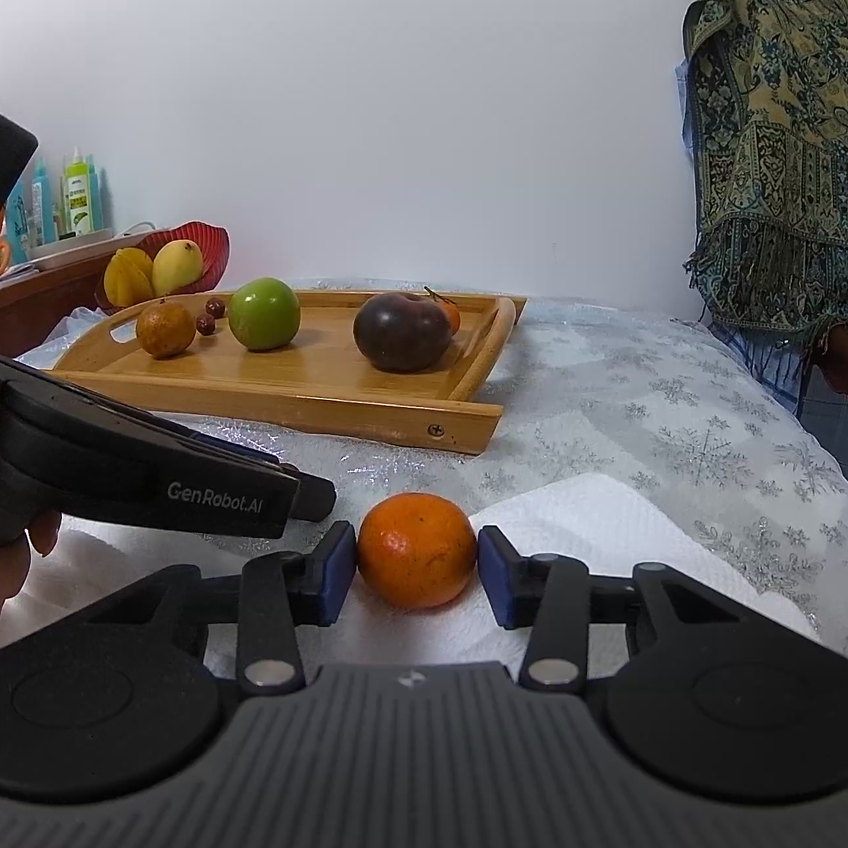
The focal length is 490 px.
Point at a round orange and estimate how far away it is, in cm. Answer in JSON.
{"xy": [417, 546], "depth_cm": 13.3}
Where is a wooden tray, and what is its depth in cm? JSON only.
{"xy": [388, 413], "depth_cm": 23.9}
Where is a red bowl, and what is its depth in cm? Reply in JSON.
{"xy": [211, 239], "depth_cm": 68.1}
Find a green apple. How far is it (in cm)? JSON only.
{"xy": [265, 307], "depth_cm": 35.0}
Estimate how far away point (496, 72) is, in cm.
58.5
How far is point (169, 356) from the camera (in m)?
0.369
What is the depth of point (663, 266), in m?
0.650
